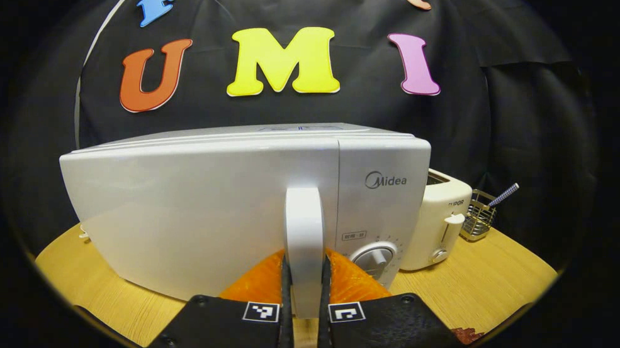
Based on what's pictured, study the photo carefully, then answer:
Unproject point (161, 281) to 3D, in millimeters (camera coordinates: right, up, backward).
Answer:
(-167, -141, -149)

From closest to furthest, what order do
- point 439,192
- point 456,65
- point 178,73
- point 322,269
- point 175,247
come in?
1. point 322,269
2. point 175,247
3. point 439,192
4. point 178,73
5. point 456,65

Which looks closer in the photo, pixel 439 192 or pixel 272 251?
pixel 272 251

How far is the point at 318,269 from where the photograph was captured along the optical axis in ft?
0.35

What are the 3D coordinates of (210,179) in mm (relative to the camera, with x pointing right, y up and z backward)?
(-62, -4, -115)

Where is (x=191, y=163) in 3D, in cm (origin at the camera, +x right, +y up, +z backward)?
(-7.5, 0.7, -11.1)

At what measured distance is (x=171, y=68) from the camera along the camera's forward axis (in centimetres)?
45.3

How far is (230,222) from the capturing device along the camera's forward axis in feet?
0.41

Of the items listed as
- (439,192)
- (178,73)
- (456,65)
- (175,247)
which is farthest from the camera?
(456,65)

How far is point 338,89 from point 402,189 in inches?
20.84

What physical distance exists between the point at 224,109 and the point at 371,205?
0.55 meters

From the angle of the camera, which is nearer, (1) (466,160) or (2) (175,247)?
(2) (175,247)

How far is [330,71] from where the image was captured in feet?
1.80

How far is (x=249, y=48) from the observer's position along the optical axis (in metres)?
0.50

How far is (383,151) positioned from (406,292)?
26.6cm

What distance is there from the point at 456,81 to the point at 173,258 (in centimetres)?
95.8

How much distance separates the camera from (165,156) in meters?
0.11

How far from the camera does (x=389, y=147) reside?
12.0cm

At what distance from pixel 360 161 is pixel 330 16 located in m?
0.73

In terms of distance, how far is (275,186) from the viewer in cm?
12.0

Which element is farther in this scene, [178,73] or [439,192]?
[178,73]

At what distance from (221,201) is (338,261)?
8.7 cm

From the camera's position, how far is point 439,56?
1.744ft
